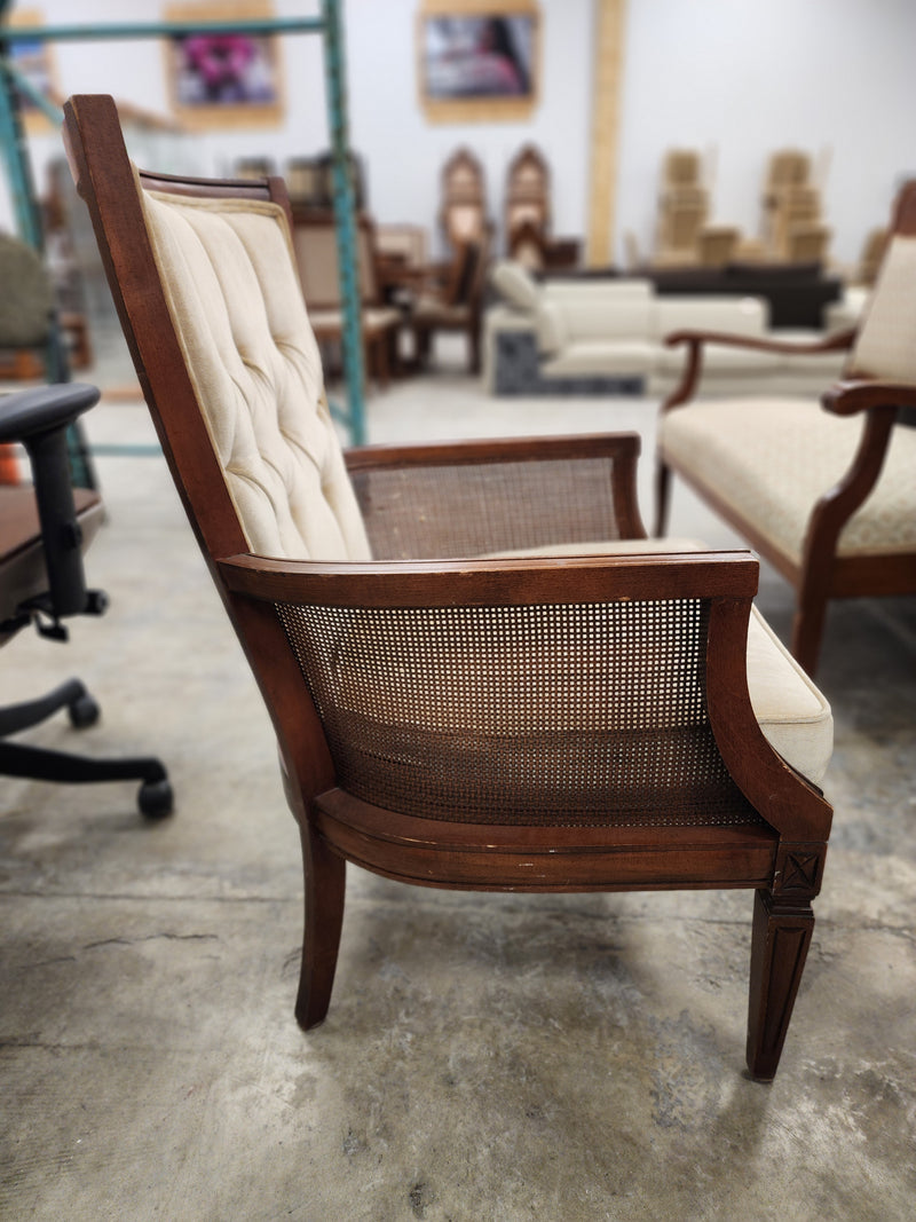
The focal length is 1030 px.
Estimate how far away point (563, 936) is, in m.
1.481
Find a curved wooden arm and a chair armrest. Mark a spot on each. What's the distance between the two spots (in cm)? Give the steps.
Curved wooden arm: pixel (495, 581), depth ≈ 101.2 cm
Chair armrest: pixel (535, 678), depth ≈ 108.9 cm
Gap across the image ≈ 11.0 cm
Depth gap = 108.9 - 101.2 = 7.7 cm
Distance = √(gap across the image² + depth gap²) = √(11.0² + 7.7²) = 13.4 cm
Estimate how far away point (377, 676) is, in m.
1.130
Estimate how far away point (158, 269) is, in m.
1.077
